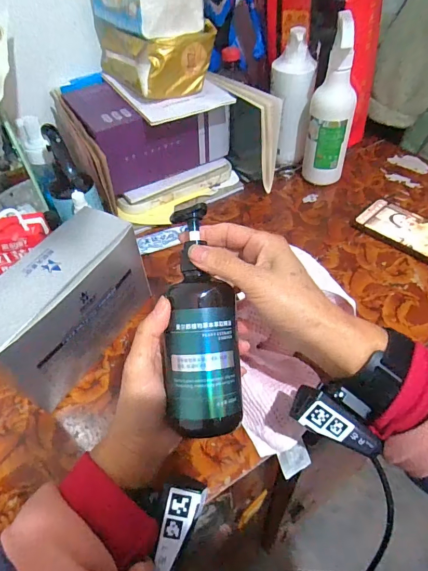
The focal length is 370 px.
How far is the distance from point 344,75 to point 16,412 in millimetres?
576

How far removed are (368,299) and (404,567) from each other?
122.8cm

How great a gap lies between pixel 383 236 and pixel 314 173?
0.16 metres

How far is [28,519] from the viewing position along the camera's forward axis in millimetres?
249

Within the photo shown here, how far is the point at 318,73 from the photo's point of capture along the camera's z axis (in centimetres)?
55.2

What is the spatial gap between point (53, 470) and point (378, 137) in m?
0.73

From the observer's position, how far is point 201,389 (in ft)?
0.93

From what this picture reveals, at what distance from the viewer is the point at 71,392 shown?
15.49 inches

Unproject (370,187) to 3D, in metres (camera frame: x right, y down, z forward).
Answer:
(0.256, -0.160, 0.603)

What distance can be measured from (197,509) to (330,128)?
0.51 meters

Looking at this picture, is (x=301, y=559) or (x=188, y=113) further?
(x=301, y=559)

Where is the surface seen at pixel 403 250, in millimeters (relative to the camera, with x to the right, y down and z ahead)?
(257, -47, 501)

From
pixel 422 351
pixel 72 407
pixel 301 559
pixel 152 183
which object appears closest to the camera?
pixel 422 351

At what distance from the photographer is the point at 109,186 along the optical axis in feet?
1.65

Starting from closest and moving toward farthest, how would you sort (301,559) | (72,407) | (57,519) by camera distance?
1. (57,519)
2. (72,407)
3. (301,559)

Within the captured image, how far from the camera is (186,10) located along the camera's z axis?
1.497 feet

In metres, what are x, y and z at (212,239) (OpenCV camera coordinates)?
(-0.001, -0.039, 0.317)

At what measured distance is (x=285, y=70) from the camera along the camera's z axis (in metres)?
0.55

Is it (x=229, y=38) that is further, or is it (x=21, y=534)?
(x=229, y=38)

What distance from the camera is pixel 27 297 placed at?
32.3 cm

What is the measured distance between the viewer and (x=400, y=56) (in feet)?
1.93

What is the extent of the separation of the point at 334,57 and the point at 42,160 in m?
0.42

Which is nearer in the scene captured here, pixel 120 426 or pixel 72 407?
pixel 120 426
